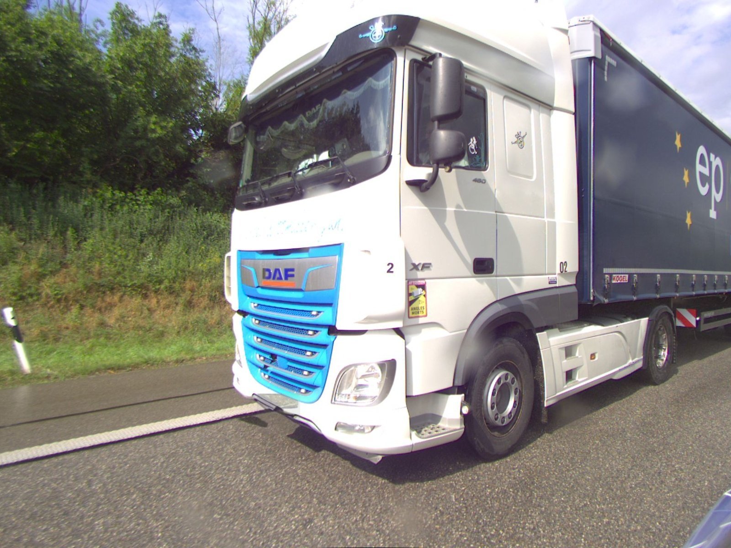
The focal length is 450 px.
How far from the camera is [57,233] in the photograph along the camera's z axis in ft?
37.4

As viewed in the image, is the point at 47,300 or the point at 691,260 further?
the point at 47,300

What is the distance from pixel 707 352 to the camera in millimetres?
7560

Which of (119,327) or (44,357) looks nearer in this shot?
(44,357)

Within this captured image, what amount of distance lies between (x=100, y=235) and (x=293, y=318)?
33.1 feet

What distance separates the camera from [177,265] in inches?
460

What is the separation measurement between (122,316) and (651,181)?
1010cm

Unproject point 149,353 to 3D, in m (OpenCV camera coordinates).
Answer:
(-3.96, 1.40, 8.40)

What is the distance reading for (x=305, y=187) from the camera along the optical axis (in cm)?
391

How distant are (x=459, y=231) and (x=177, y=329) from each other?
341 inches

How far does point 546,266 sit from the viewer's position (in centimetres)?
405

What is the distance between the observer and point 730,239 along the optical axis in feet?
26.8

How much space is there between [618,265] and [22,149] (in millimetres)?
15139

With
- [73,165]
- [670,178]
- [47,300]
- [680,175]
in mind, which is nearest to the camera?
[670,178]

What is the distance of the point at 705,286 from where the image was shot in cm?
731

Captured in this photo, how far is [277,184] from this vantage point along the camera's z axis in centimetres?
440

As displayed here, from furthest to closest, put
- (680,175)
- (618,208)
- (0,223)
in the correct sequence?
1. (0,223)
2. (680,175)
3. (618,208)

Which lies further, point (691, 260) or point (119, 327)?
point (119, 327)

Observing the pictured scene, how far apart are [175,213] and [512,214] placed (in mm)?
12744

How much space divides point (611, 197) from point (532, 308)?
1.85m

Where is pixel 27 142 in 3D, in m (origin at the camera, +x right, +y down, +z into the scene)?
(-9.60, -3.60, 13.03)

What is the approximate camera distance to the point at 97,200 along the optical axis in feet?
41.2

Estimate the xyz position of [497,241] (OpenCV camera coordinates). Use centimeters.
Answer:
(106, -25, 361)
